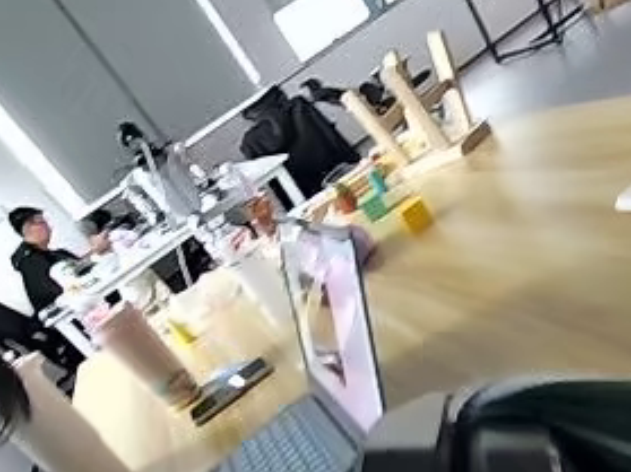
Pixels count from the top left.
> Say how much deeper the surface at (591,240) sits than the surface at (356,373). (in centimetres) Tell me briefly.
13.6 cm.
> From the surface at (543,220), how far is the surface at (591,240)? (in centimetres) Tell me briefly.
Around 12.2 cm, point to point.
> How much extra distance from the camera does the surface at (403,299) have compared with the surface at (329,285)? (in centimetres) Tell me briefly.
That's about 27.3 cm.
